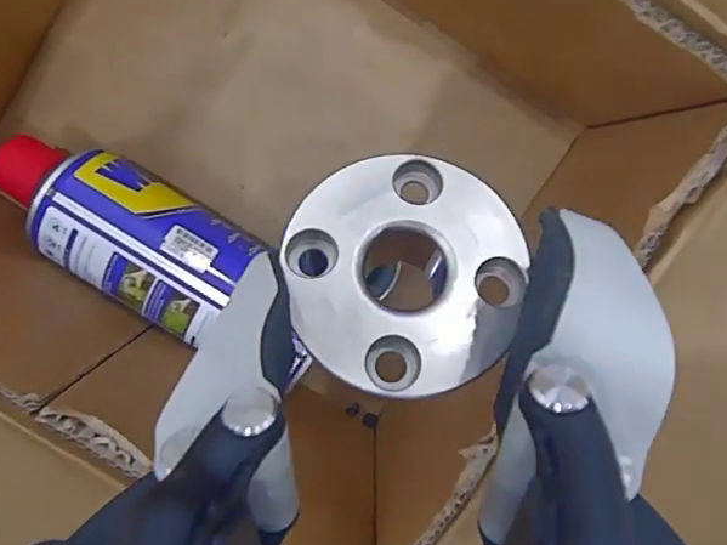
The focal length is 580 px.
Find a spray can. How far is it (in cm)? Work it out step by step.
Position in the image: (132, 240)
Opposite edges: (80, 279), (147, 172)
Apparent size = sqrt((147 - 80)^2 + (279 - 172)^2) = 126 px
True size ≈ 6.3 cm
Depth = focal length * true size / apparent size = 580 * 6.3 / 126 = 29.0 cm
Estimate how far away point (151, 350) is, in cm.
29.3
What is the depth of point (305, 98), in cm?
33.3
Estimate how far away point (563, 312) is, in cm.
9.6
